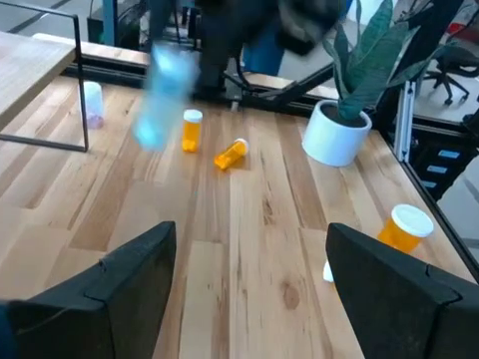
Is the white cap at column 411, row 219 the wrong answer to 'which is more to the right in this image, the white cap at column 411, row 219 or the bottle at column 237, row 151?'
no
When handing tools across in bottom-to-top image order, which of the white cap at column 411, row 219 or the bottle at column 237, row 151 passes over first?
the white cap
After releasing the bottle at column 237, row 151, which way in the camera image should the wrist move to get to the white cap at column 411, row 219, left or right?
right
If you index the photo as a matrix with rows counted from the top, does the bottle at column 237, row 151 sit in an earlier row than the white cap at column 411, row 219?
yes
